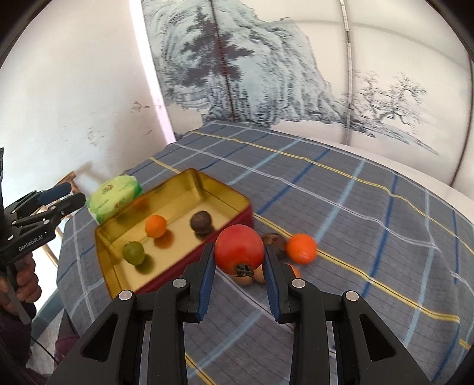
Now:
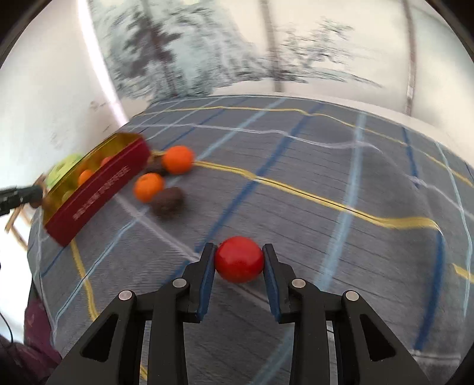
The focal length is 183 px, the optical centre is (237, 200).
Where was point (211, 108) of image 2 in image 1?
[293, 156]
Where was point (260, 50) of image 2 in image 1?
[336, 92]
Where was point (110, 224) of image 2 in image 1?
[220, 308]
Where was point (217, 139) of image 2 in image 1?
[323, 216]
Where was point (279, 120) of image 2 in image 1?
[371, 199]
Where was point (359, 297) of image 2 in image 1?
on the gripper
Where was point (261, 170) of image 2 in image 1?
[370, 270]
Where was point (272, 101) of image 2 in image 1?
[353, 163]
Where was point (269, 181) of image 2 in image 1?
[377, 282]
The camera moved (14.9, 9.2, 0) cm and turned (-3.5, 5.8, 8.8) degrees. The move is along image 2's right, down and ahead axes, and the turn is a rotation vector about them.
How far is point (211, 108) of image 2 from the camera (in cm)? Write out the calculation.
In image 1: (293, 156)
Lens distortion: too large to triangulate
Depth: about 44.4 cm
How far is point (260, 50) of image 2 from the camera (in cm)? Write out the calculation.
In image 1: (336, 92)
Lens distortion: too large to triangulate
Depth: about 48.7 cm
